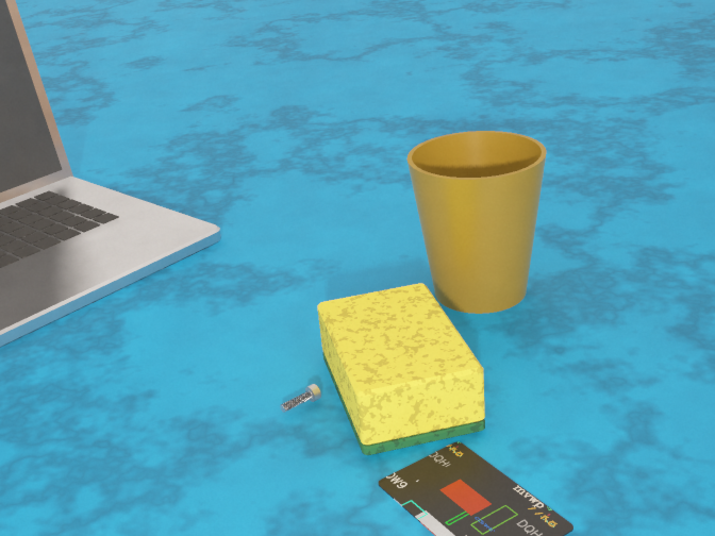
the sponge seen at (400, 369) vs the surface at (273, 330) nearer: The sponge seen at (400, 369)
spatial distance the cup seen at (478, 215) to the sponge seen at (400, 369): 0.13m
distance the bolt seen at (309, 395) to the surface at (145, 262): 0.23m
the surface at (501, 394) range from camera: 0.55m
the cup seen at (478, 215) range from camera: 0.60m
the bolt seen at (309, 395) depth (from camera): 0.56m
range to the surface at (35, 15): 1.73m
